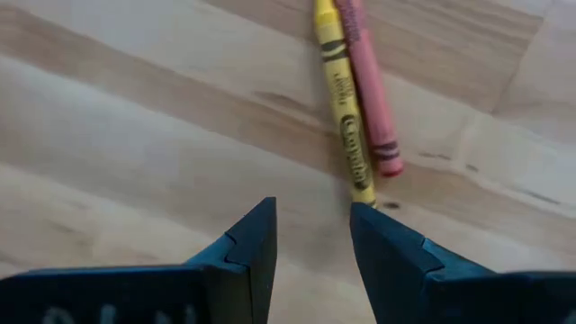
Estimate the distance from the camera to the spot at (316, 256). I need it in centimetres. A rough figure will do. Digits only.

13

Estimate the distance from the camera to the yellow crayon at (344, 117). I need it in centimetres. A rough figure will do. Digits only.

11

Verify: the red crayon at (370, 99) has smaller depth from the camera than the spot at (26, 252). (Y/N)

Y

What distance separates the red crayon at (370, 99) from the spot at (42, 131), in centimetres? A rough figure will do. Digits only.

13

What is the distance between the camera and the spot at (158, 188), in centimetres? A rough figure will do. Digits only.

12

